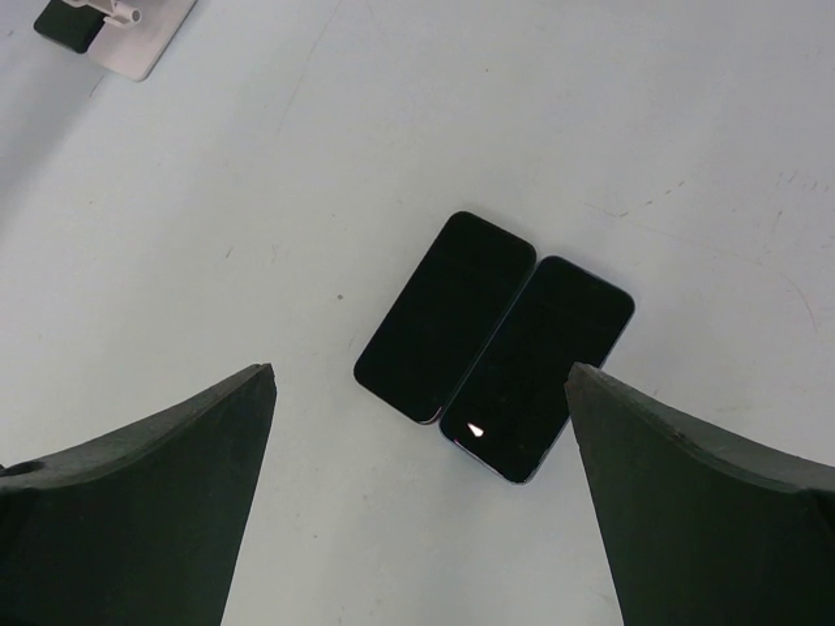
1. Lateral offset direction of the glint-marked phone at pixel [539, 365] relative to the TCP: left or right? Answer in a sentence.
Relative to my fingers, the glint-marked phone at pixel [539, 365] is on my right.
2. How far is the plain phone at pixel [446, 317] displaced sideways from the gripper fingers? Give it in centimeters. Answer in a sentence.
Taken left-right from the claw, the plain phone at pixel [446, 317] is located 2 cm to the right.
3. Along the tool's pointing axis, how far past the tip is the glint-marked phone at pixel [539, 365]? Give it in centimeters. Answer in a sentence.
Counting only the direction the gripper points, the glint-marked phone at pixel [539, 365] is ahead of the jaw tips by 11 cm.
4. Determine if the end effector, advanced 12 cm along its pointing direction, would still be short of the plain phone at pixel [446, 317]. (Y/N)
Y
